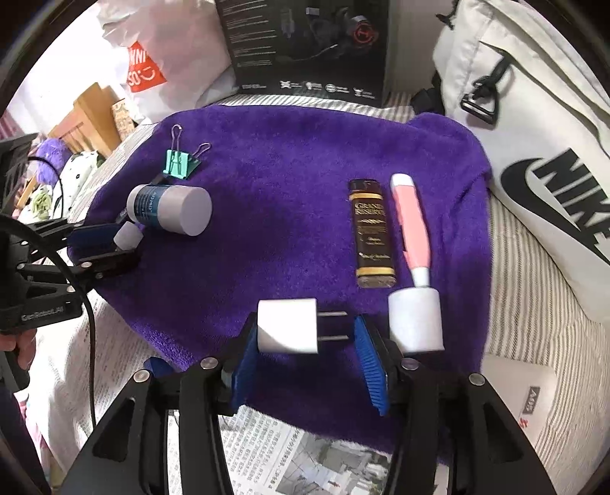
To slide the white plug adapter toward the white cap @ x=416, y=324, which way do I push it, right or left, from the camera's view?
right

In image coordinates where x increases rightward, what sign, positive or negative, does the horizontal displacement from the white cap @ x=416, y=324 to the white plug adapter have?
negative

